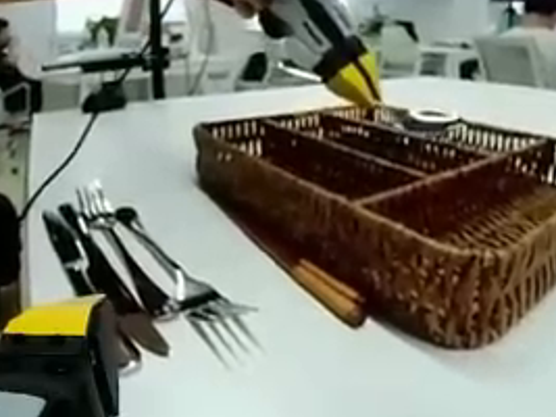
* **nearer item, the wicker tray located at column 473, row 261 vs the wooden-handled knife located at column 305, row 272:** the wicker tray
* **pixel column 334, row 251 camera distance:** 26.3 cm
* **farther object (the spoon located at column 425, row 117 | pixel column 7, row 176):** pixel column 7, row 176
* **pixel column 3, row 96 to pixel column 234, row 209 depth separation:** 257.6 cm
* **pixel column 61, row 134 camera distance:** 68.2 cm
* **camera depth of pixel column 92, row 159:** 55.3 cm
